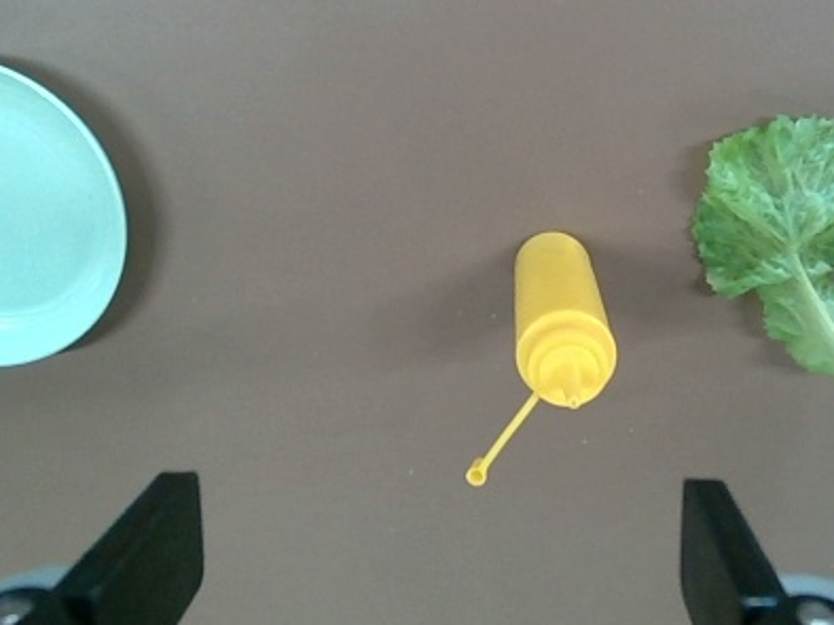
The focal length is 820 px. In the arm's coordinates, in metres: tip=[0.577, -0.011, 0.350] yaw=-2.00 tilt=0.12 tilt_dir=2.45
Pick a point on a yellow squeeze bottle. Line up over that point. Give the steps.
Yellow squeeze bottle: pixel (566, 344)
Where the gripper would land: (496, 165)
Gap right in the picture ≈ 0.036 m
Gap up in the picture ≈ -0.056 m
Picture right, in the arm's axes = (cos(yaw), sin(yaw)) = (cos(-2.00), sin(-2.00)) = (-0.416, -0.909)
Picture up, in the arm's axes = (-sin(yaw), cos(yaw)) = (0.909, -0.416)
Move = gap right * picture right + gap up * picture up = 0.036 * (-0.416, -0.909) + (-0.056) * (0.909, -0.416) = (-0.066, -0.009) m
Target = tip + move = (0.577, -0.011) + (-0.066, -0.009) = (0.511, -0.020) m
Distance to move = sqrt((-0.066)^2 + (-0.009)^2) = 0.067 m
Lined up before the move (within 0.02 m)? 0.067 >= 0.02, so no
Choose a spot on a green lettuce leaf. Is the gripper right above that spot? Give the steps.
Green lettuce leaf: pixel (786, 210)
Where the gripper would land: (496, 165)
Gap right in the picture ≈ 0.174 m
Gap up in the picture ≈ -0.025 m
Picture right, in the arm's axes = (cos(yaw), sin(yaw)) = (cos(-2.00), sin(-2.00)) = (-0.416, -0.909)
Picture up, in the arm's axes = (-sin(yaw), cos(yaw)) = (0.909, -0.416)
Move = gap right * picture right + gap up * picture up = 0.174 * (-0.416, -0.909) + (-0.025) * (0.909, -0.416) = (-0.095, -0.148) m
Target = tip + move = (0.577, -0.011) + (-0.095, -0.148) = (0.482, -0.159) m
Distance to move = sqrt((-0.095)^2 + (-0.148)^2) = 0.176 m
Lined up (within 0.02 m)? 0.176 >= 0.02, so no
